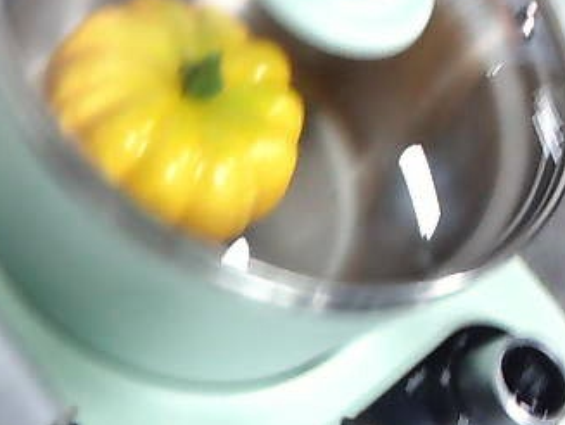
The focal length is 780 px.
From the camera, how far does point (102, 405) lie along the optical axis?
228 millimetres

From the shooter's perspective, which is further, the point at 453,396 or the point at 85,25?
the point at 453,396

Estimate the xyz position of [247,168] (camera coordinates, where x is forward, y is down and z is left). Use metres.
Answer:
(0.228, -0.013, 0.010)

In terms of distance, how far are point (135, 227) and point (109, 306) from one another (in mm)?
39

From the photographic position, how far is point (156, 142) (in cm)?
21.7

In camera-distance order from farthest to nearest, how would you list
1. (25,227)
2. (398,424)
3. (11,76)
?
(398,424) > (25,227) > (11,76)

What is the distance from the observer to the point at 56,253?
190 millimetres

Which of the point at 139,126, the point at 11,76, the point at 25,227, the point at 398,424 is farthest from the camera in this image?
the point at 398,424

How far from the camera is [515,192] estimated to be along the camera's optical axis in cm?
21.3

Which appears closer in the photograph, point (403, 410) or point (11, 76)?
point (11, 76)

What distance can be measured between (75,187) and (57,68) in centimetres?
6.2

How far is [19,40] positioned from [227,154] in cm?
6.6

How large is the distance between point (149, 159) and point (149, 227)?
54 millimetres

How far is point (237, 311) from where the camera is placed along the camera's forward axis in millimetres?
178

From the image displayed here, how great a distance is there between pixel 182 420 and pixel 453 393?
0.323ft

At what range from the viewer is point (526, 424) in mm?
265

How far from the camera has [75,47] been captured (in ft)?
0.71

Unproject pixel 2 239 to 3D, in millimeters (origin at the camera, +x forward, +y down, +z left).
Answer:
(215, 7, 79)

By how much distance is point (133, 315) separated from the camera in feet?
0.64

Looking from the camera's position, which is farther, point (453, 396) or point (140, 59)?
point (453, 396)

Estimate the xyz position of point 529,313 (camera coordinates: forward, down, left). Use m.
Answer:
(0.311, 0.039, -0.095)

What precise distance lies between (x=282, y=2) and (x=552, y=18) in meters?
0.09

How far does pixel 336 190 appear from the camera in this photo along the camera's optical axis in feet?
0.92
